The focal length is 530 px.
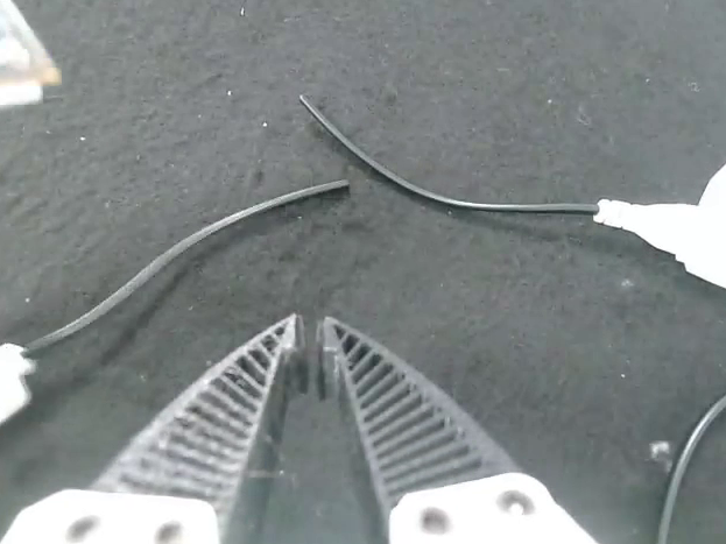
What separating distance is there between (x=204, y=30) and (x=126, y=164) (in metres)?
0.07

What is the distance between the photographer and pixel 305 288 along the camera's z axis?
196 millimetres

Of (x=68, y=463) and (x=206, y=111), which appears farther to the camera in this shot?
(x=206, y=111)

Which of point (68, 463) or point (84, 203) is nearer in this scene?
point (68, 463)

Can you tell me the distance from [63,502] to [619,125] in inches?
8.94

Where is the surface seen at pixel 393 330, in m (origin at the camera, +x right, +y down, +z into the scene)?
(0.011, 0.021, 0.191)

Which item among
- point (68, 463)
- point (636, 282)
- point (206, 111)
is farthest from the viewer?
point (206, 111)

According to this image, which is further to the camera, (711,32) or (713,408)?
(711,32)

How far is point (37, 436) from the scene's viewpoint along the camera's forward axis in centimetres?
17.9

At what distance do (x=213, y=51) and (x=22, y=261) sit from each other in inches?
4.59

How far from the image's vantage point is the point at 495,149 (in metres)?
0.22

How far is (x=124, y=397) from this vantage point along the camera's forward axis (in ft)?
0.60

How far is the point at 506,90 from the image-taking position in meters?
0.23

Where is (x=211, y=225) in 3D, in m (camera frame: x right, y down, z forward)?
(-0.059, -0.018, 0.204)

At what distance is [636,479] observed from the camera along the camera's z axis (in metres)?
0.17

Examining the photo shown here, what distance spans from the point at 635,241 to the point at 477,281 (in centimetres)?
6.3

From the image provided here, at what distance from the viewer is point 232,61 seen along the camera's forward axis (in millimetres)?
229

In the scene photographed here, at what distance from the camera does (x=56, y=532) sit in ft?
0.23

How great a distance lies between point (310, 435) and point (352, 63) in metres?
0.15

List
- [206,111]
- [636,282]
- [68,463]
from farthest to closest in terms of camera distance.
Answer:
[206,111]
[636,282]
[68,463]

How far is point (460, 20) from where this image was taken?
9.35 inches

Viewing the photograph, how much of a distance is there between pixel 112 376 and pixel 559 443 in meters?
0.15

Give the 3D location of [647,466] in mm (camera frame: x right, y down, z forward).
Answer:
(93, 64, 176)
